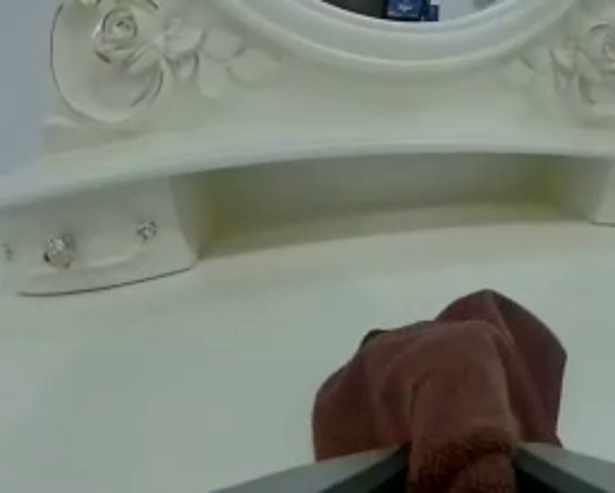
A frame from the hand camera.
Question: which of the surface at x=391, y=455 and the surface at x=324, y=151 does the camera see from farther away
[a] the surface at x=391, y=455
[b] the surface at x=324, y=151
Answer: b

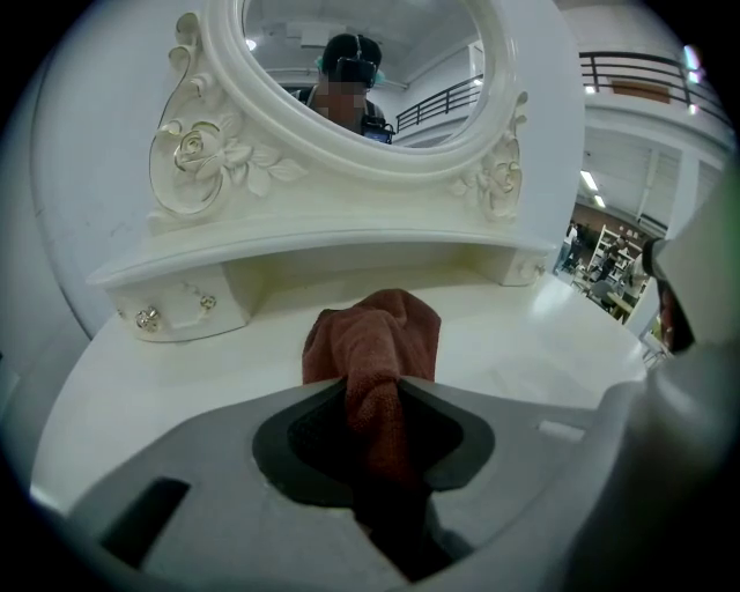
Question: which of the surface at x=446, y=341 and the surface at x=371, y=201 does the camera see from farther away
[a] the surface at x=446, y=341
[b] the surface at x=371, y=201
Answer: b

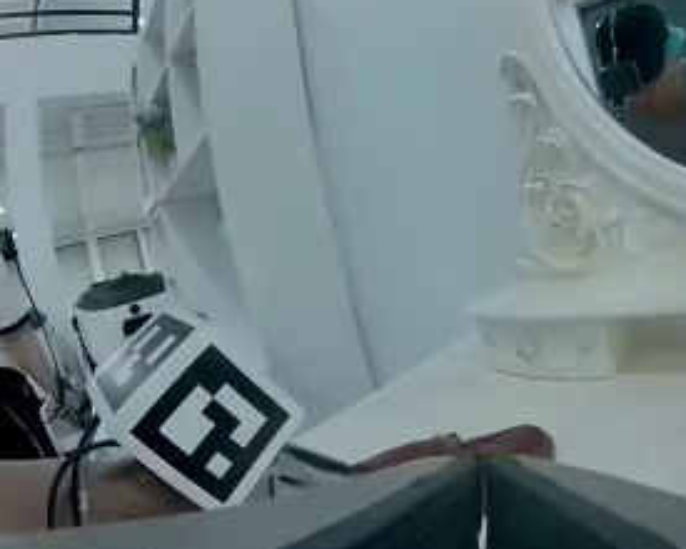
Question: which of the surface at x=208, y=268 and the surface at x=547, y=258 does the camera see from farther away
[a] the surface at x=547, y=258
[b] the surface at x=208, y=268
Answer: b

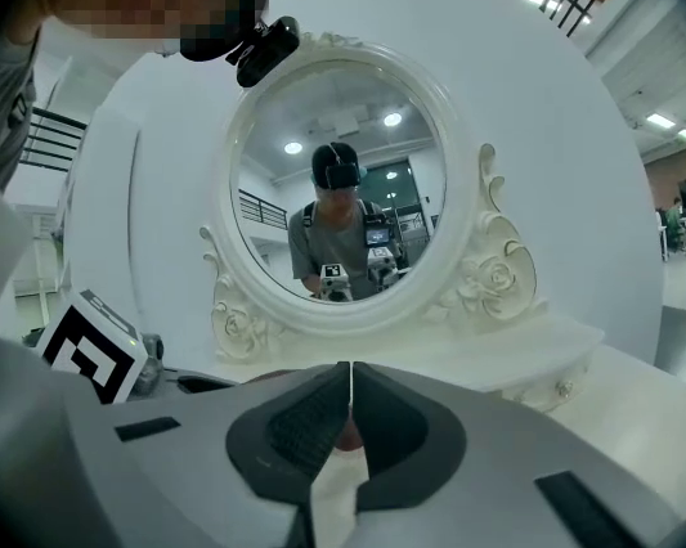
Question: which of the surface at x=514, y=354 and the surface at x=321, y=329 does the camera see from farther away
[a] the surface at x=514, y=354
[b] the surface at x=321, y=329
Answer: b

